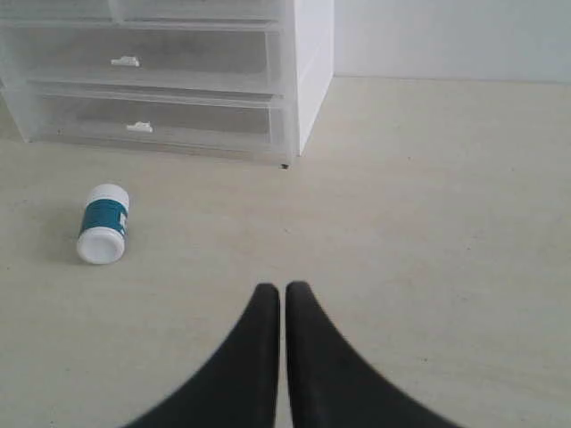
How far off is the bottle @ <103, 224> from whoever took this picture?
(A) 16.9 centimetres
(B) 36.1 centimetres
Answer: (B) 36.1 centimetres
How far off is the spot at pixel <269, 357> from whoever took this picture?
(A) 8.1 centimetres
(B) 56.4 centimetres
(C) 29.6 centimetres
(D) 15.5 centimetres
Answer: (A) 8.1 centimetres
How far off is the spot at pixel <485, 103> from whoever took this picture?
(A) 57.0 centimetres
(B) 32.1 centimetres
(C) 18.1 centimetres
(D) 10.2 centimetres
Answer: (A) 57.0 centimetres
